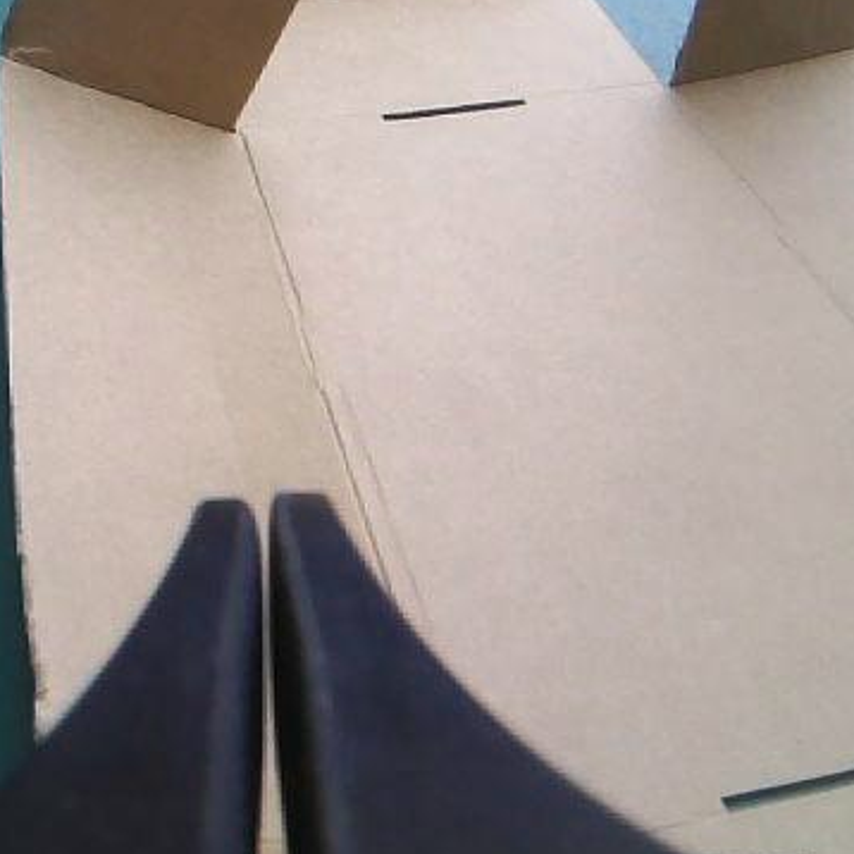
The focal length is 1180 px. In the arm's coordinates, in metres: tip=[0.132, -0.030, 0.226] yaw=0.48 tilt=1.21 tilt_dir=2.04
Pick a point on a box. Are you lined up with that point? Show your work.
Box: pixel (573, 378)
Spot straight below the gripper: below the picture
Error right in the picture ≈ 0.106 m
Error up in the picture ≈ 0.188 m
Picture right, in the arm's axes = (cos(yaw), sin(yaw)) = (cos(0.48), sin(0.48)) = (0.887, 0.462)
Picture up, in the arm's axes = (-sin(yaw), cos(yaw)) = (-0.462, 0.887)
Move = error right * picture right + error up * picture up = 0.106 * (0.887, 0.462) + 0.188 * (-0.462, 0.887) = (0.007, 0.216) m
New position = tip + move = (0.132, -0.030) + (0.007, 0.216) = (0.139, 0.186) m
Length of the move = sqrt(0.007^2 + 0.216^2) = 0.216 m
Lined up (within 0.02 m)? 0.216 >= 0.02, so no
